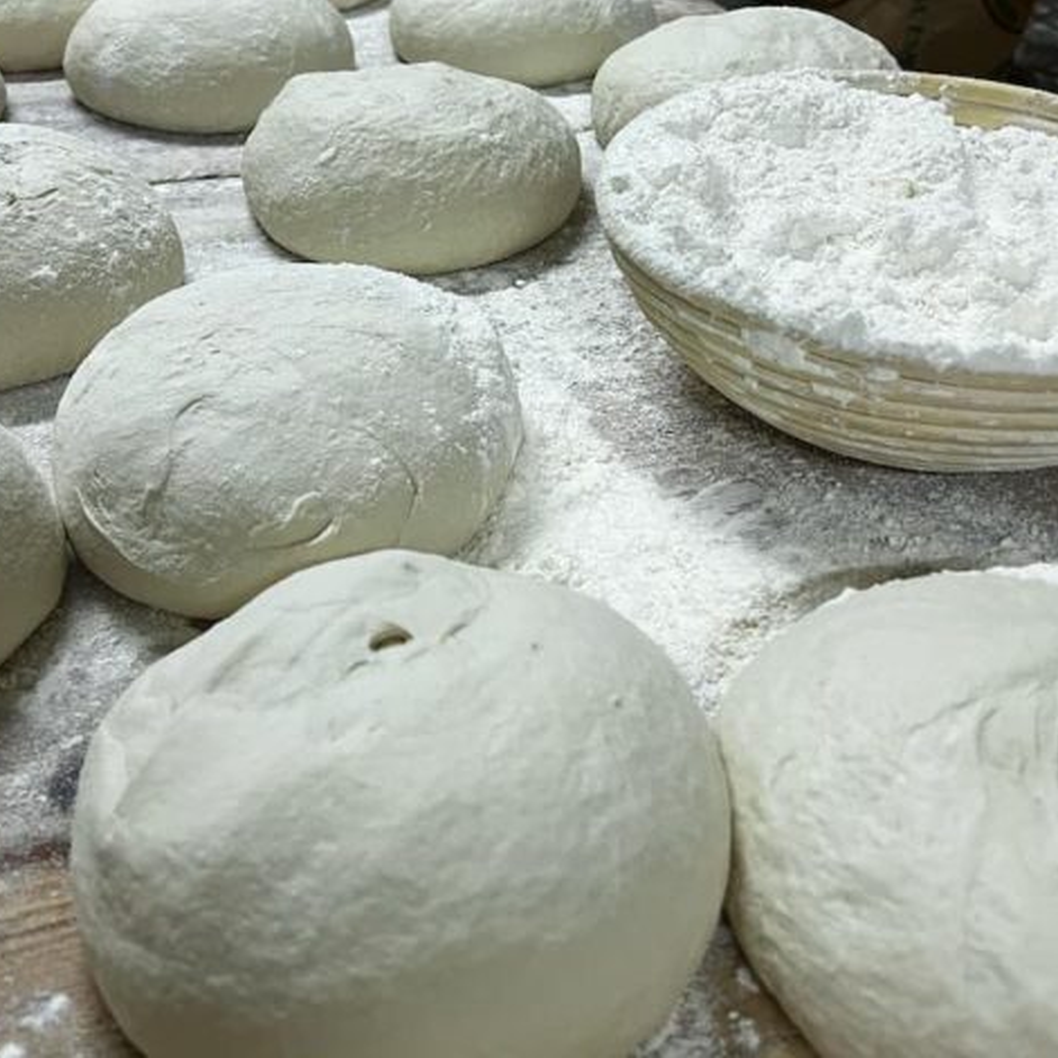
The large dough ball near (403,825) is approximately 8.0 inches in width.
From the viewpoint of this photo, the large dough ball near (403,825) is 23.4 inches away.
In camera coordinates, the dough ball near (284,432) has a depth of 29.9 inches.
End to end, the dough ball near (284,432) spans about 7.2 inches.
